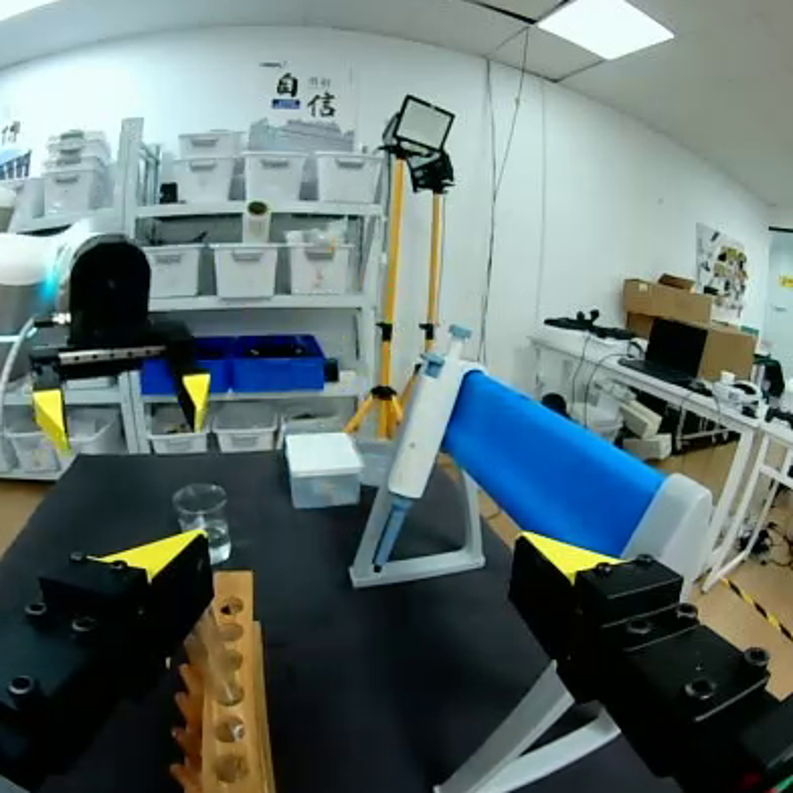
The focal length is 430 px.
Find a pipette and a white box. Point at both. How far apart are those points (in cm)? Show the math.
Pipette: pixel (409, 448), depth ~ 33.8 cm
White box: pixel (322, 468), depth ~ 60.1 cm
Gap across the image ~ 11.6 cm
Depth gap = 60.1 - 33.8 = 26.3 cm
Straight-line distance = sqrt(gap across the image**2 + depth gap**2) = sqrt(11.6**2 + 26.3**2) = 28.7 cm
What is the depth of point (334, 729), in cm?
26.8
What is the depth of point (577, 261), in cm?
271.4
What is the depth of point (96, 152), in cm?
150.9
